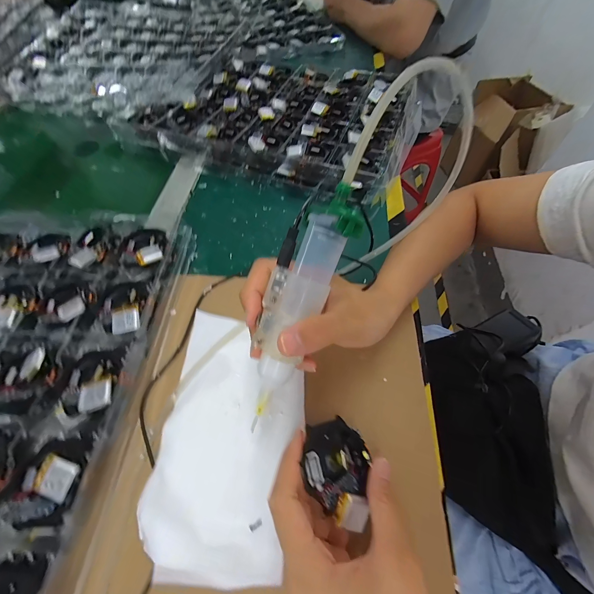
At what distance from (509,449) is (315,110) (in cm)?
53.0

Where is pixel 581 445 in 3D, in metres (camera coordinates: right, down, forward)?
(0.220, 0.114, 0.210)

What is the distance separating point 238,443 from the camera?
0.219 meters

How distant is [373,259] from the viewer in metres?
0.283

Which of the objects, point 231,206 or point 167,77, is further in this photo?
point 167,77

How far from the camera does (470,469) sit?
1.024ft

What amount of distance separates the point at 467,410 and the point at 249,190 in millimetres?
407

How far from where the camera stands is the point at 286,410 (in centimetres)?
23.2

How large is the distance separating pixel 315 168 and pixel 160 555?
0.404 m

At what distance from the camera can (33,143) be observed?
0.621 m

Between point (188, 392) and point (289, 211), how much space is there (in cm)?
25.2

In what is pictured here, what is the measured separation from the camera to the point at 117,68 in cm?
50.5

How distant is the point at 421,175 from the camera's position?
151.8cm

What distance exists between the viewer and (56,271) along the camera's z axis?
0.282 metres

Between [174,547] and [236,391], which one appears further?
[236,391]

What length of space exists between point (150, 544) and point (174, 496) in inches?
1.08

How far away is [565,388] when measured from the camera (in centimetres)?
31.3

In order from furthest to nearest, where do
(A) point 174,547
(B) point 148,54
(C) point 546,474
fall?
(B) point 148,54 > (C) point 546,474 > (A) point 174,547

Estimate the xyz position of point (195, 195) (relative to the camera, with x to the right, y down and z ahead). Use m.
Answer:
(-0.148, -0.148, 0.395)

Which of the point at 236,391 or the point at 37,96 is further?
the point at 37,96

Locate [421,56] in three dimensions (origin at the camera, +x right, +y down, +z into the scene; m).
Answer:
(0.303, -0.584, 0.661)

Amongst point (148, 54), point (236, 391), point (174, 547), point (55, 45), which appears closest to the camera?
point (174, 547)

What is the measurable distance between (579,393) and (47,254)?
0.599 metres
